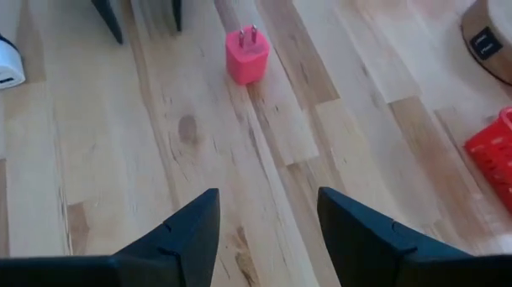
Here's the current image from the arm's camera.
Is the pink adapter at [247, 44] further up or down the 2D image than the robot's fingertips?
Up

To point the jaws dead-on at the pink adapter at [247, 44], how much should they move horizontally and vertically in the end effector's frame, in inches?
Left by 0.5 inches and up by 2.3 inches

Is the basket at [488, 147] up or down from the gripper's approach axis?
Down

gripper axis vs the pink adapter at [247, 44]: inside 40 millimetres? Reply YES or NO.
NO

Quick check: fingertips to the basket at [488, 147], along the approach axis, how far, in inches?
Roughly 5.1 inches

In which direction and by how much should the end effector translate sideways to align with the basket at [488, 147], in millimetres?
Right by 201 millimetres

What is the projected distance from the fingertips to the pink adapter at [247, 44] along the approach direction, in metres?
Roughly 0.163 metres

